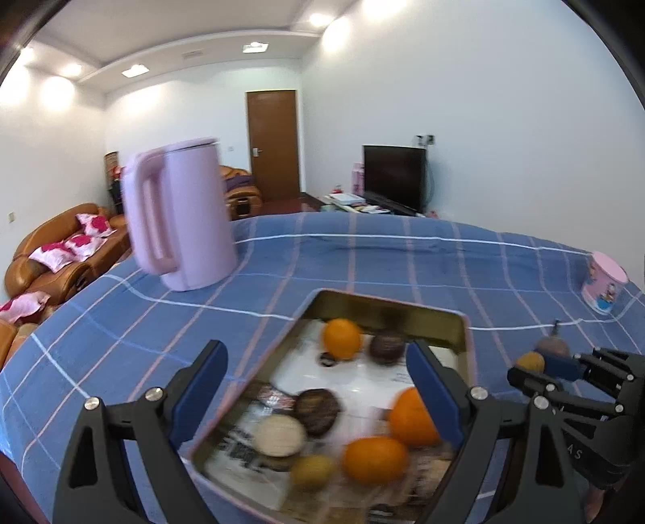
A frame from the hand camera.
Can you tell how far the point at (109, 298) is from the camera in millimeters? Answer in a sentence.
It's roughly 276 millimeters from the lens.
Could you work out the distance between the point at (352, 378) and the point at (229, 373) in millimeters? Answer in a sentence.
I'd say 110 millimeters.
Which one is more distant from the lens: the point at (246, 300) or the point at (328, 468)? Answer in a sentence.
It's the point at (246, 300).
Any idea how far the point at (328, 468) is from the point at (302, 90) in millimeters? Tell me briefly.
~4611 millimeters
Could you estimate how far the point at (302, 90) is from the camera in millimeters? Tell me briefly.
Around 3339 millimeters.
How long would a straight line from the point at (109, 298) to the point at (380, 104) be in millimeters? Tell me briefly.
roughly 2312 millimeters
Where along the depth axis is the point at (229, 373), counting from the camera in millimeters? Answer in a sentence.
It's about 202 millimeters away.
